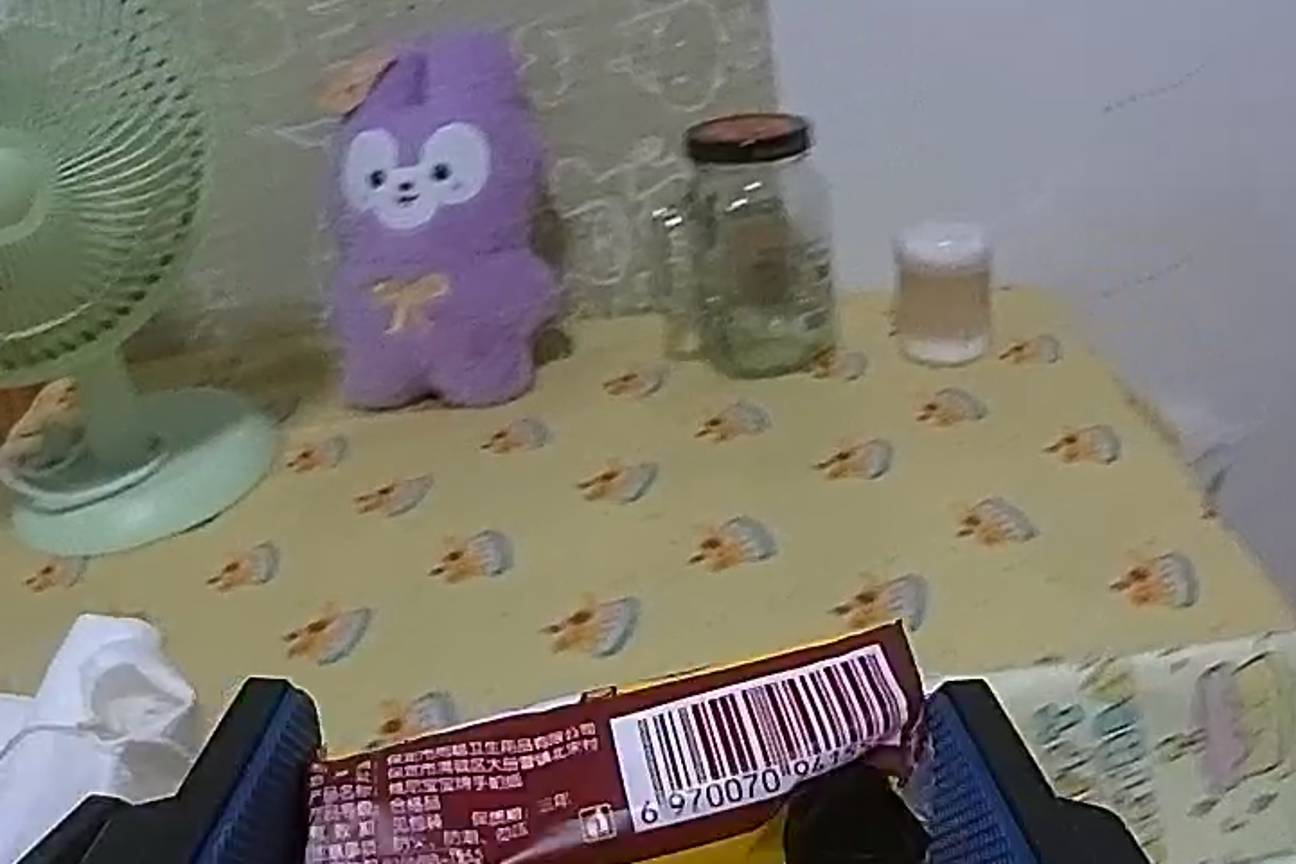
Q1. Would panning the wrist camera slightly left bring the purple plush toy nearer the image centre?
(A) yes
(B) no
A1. A

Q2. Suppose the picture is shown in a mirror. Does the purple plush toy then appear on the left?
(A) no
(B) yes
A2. A

